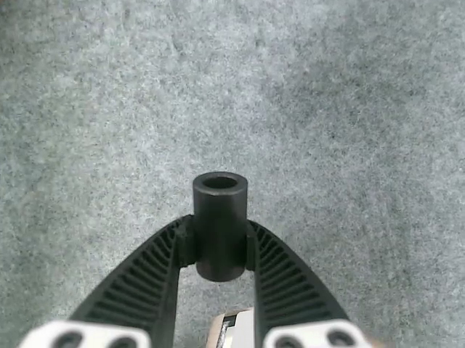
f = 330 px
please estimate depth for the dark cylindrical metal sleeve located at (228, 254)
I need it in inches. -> 4.8 in
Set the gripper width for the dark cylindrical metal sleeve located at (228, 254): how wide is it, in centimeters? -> 2.0 cm
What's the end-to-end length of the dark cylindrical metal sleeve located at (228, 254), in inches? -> 1.7 in
